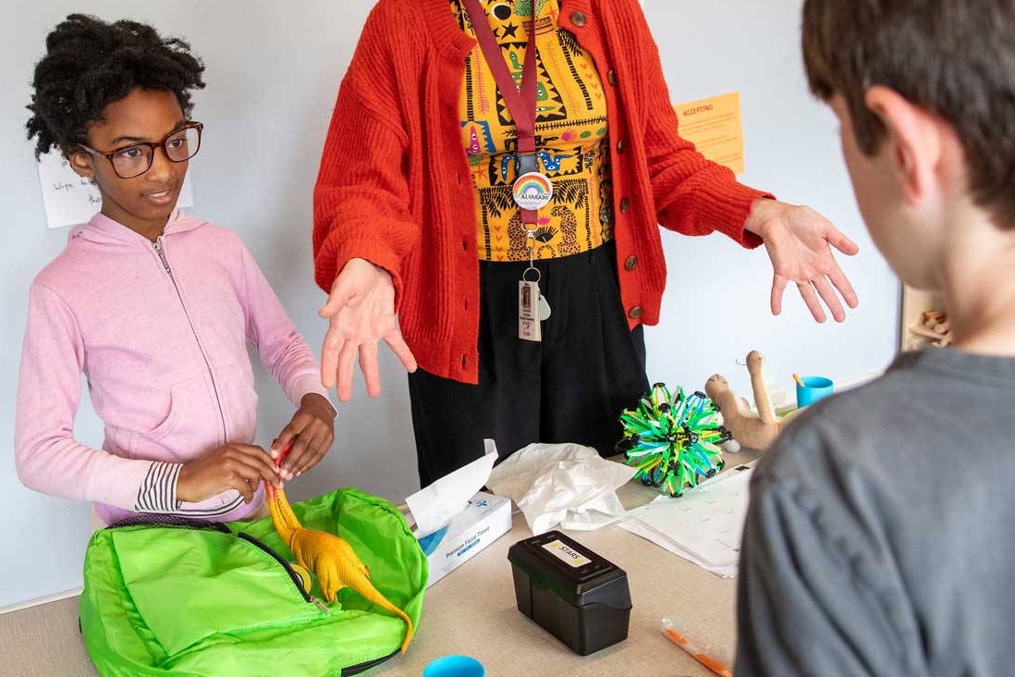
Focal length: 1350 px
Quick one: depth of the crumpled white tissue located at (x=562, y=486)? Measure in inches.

71.2 inches

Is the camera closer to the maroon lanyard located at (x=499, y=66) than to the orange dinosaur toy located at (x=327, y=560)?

No

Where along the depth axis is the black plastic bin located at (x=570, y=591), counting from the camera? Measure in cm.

150.5 centimeters

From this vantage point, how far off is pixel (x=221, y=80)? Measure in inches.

101.6 inches

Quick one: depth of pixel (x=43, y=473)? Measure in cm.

173.8 centimeters

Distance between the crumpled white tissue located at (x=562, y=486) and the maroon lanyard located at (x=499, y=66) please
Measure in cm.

63.0 centimeters

